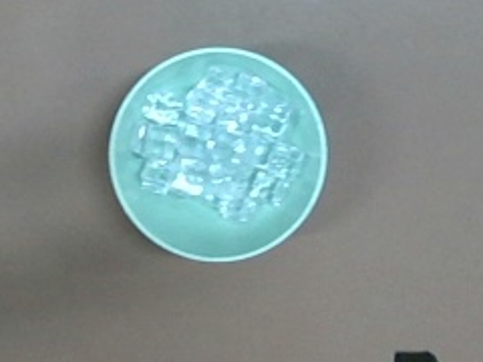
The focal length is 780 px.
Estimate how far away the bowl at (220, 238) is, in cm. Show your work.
Physical size ≈ 13.7 cm
Opposite edges: (109, 155), (329, 155)
Size in pixels = 329 − 109 = 220 px
Depth = focal length × physical size ÷ size in pixels = 780 × 13.7 ÷ 220 = 48.6 cm
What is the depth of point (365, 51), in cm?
53.3
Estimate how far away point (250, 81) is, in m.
0.51
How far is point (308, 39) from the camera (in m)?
0.53
